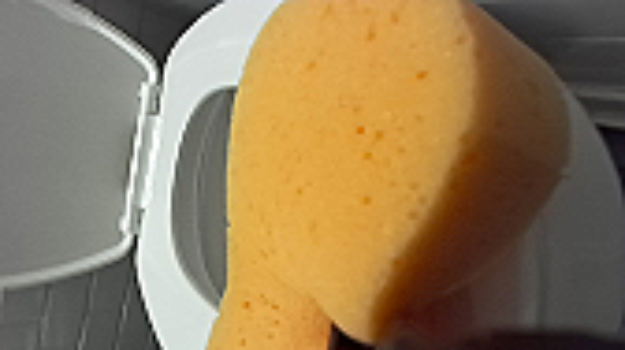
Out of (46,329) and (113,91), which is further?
(46,329)

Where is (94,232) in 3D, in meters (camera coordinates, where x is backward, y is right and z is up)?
(-0.437, -0.282, -0.074)

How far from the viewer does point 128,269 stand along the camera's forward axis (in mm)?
782

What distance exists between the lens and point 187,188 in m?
0.420

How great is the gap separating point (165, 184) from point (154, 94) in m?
0.123

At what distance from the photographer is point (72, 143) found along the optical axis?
0.410 m

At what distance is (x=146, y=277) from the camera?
41.4 centimetres

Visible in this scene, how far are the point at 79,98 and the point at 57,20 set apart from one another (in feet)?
0.298

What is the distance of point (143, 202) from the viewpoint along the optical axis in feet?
1.450

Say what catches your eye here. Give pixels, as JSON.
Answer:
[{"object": "sponge", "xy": [392, 169]}]

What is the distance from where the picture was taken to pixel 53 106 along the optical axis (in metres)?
0.394

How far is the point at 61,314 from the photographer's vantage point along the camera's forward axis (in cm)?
71.3

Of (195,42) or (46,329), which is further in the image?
(46,329)

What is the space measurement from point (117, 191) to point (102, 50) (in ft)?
0.603

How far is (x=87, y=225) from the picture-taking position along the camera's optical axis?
0.432 metres

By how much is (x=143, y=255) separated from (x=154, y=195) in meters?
0.082

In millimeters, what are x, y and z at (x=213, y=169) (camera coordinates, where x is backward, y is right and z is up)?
(-424, -117, 11)
